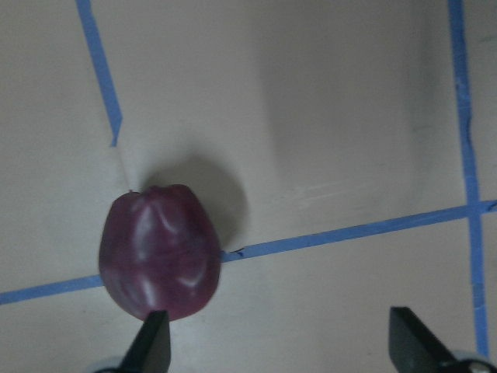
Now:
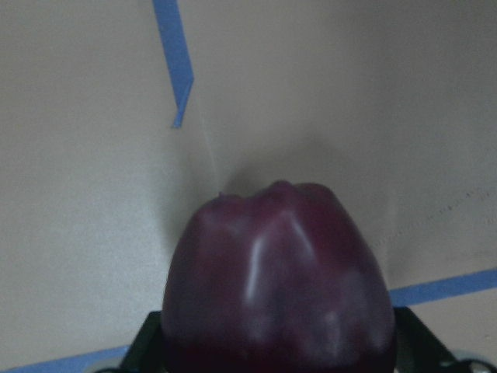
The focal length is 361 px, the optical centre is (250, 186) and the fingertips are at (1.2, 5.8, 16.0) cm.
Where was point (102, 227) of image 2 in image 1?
[73, 204]
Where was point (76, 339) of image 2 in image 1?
[59, 272]
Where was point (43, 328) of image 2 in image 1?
[39, 265]
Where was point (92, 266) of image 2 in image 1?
[67, 228]
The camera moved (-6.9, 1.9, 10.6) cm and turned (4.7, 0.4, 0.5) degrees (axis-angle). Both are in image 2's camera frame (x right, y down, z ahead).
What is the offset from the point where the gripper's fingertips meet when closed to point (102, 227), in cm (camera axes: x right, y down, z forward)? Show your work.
In image 1: (73, 204)
Lens distortion: small
With the camera's turn undone = (73, 204) rotated by (-4.7, -0.4, -0.5) degrees = (69, 236)
Parallax in x = 69 - 102 = -33 px
Pixels from centre = 69 - 250 = -181 px
Depth = (focal length * move right - pixels from centre * move ahead) / parallax = (361 * (-6.9) - (-181) * 10.6) / (-33) = (-2490.9 - (-1918.6)) / (-33) = -572.3 / (-33) = 17.3 cm
Right of the camera = (x - centre x) * depth / focal length = (102 - 250) * 17.3 / 361 = -7.1 cm
Down from the camera = (y - centre y) * depth / focal length = (227 - 186) * 17.3 / 361 = 2.0 cm
Offset = (right, down, depth) - fingertips = (-7.1, 2.0, 17.3) - (1.2, 5.8, 16.0) = (-8.3, -3.8, 1.3) cm
Between the fingers? no
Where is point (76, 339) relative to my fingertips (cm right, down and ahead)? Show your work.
In image 1: (59, 272)
Lens distortion: small
With the camera's turn undone = (59, 272) rotated by (-4.7, -0.4, -0.5) degrees = (52, 306)
Parallax in y = 306 - 339 = -33 px
Pixels from centre = 306 - 186 = 120 px
Depth = (focal length * move down - pixels from centre * move ahead) / parallax = (361 * 1.9 - 120 * 10.6) / (-33) = (685.9 - 1272) / (-33) = -586.1 / (-33) = 17.8 cm
Right of the camera = (x - centre x) * depth / focal length = (76 - 250) * 17.8 / 361 = -8.6 cm
Down from the camera = (y - centre y) * depth / focal length = (339 - 186) * 17.8 / 361 = 7.5 cm
Offset = (right, down, depth) - fingertips = (-8.6, 7.5, 17.8) - (1.2, 5.8, 16.0) = (-9.8, 1.7, 1.8) cm
Between the fingers? no
